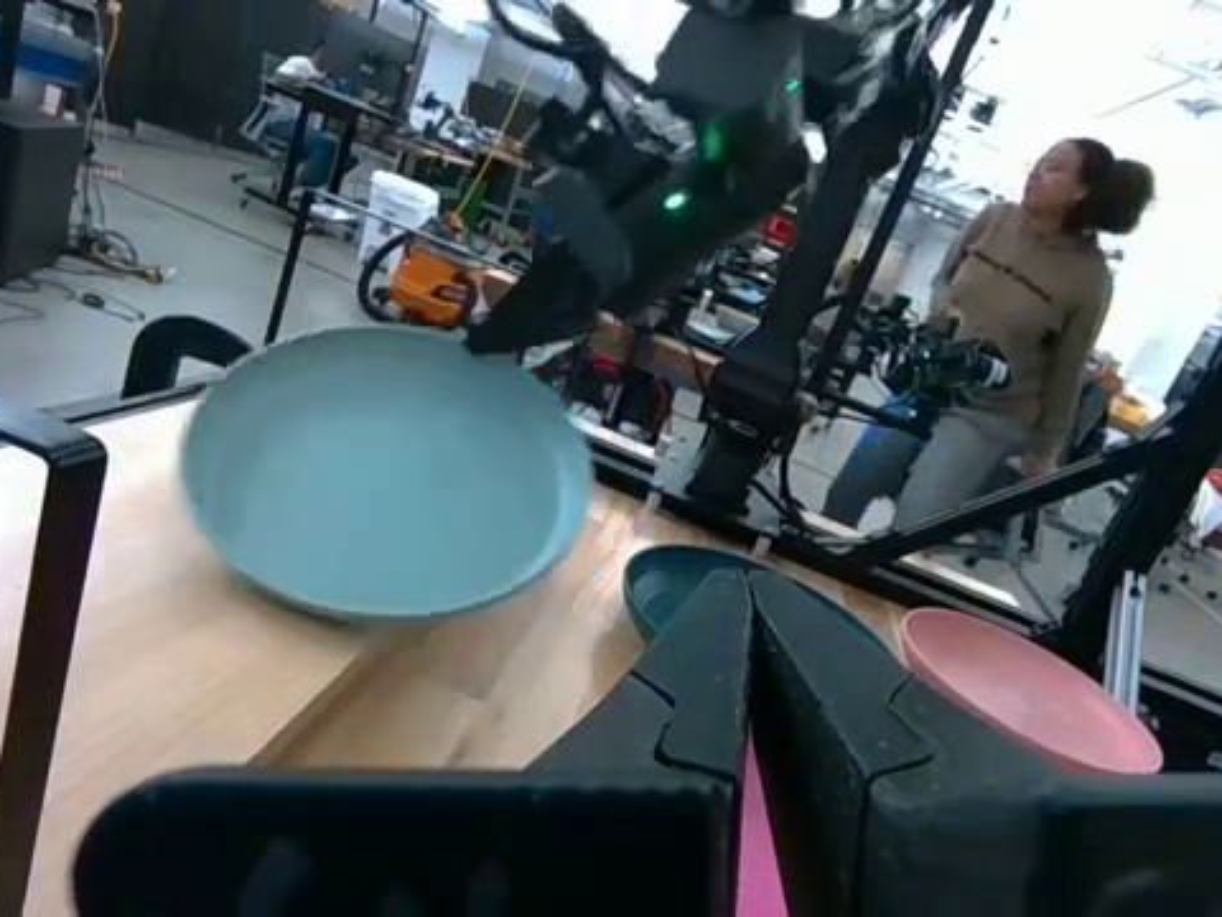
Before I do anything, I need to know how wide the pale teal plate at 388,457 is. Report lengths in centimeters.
19.7 cm
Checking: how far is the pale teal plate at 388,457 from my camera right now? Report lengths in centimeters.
44.1 cm
